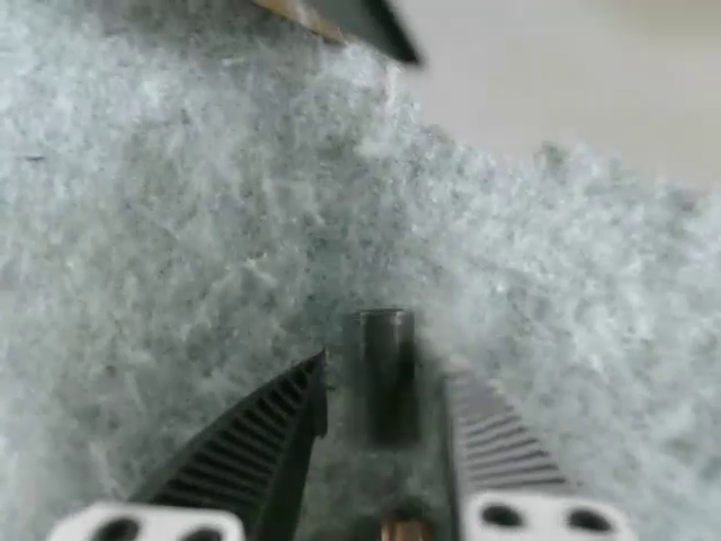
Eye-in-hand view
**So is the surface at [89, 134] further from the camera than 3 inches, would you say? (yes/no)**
yes

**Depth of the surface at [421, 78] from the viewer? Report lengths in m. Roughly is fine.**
0.13 meters

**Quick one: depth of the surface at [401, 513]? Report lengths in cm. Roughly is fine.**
14 centimeters

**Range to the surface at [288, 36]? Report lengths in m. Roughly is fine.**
0.14 meters

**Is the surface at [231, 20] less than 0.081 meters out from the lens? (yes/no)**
no

